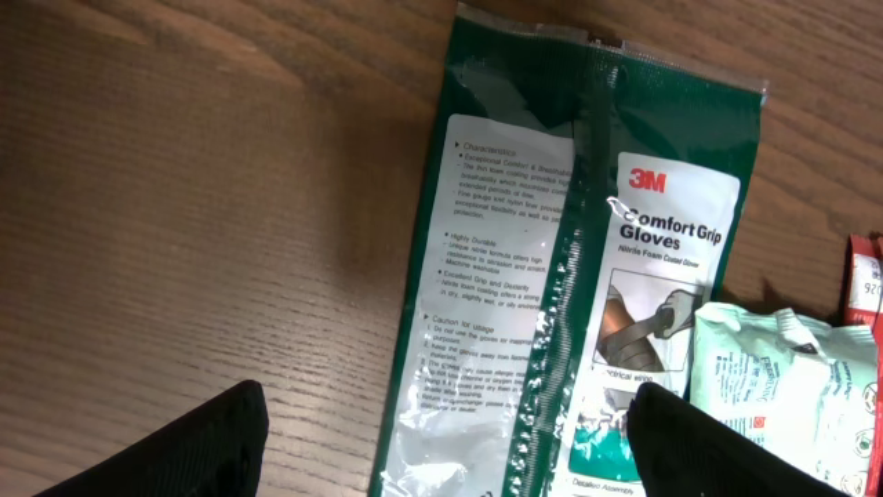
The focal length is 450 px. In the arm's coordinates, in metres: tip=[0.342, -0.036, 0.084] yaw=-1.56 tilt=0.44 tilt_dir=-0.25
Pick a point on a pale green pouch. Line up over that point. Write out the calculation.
Pale green pouch: at (782, 380)
Going straight down, the gripper lands at: (416, 327)
Offset right in the picture ≈ 0.149 m
Offset up in the picture ≈ -0.021 m
Picture right, in the arm's axes = (cos(yaw), sin(yaw)) = (cos(-1.56), sin(-1.56)) = (0.011, -1.000)
Picture up, in the arm's axes = (-sin(yaw), cos(yaw)) = (1.000, 0.011)
Move = offset right · picture right + offset up · picture up = 0.149 · (0.011, -1.000) + (-0.021) · (1.000, 0.011) = (-0.019, -0.149) m
New position = tip + move = (0.342, -0.036) + (-0.019, -0.149) = (0.323, -0.185) m
Length of the move = √((-0.019)² + (-0.149)²) = 0.150 m
Lined up already (within 0.02 m)? 0.150 ≥ 0.02, so no
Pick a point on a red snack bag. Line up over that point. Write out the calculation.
Red snack bag: at (862, 268)
Going straight down, the gripper lands at: (416, 327)
Offset right in the picture ≈ 0.201 m
Offset up in the picture ≈ 0.025 m
Picture right, in the arm's axes = (cos(yaw), sin(yaw)) = (cos(-1.56), sin(-1.56)) = (0.011, -1.000)
Picture up, in the arm's axes = (-sin(yaw), cos(yaw)) = (1.000, 0.011)
Move = offset right · picture right + offset up · picture up = 0.201 · (0.011, -1.000) + 0.025 · (1.000, 0.011) = (0.027, -0.201) m
New position = tip + move = (0.342, -0.036) + (0.027, -0.201) = (0.369, -0.237) m
Length of the move = √(0.027² + (-0.201)²) = 0.203 m
Lined up already (within 0.02 m)? 0.203 ≥ 0.02, so no
